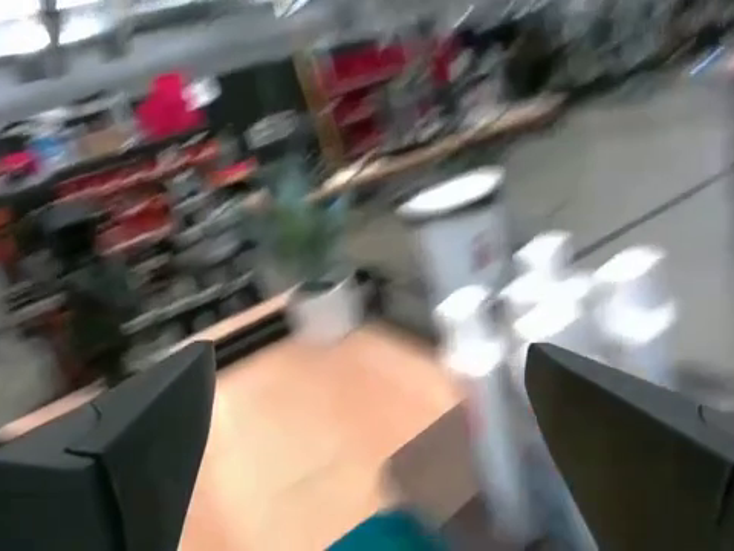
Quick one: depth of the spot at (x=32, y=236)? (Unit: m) About 0.514 metres.
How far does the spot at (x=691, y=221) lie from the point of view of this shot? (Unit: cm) About 275.2 centimetres.
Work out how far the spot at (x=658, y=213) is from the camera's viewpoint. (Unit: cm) About 297.9 centimetres.
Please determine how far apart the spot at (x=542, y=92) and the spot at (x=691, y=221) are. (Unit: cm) About 348.0 centimetres.
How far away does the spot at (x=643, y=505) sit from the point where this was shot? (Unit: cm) About 7.8 centimetres.
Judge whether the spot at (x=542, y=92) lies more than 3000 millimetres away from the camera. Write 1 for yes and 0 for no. 1
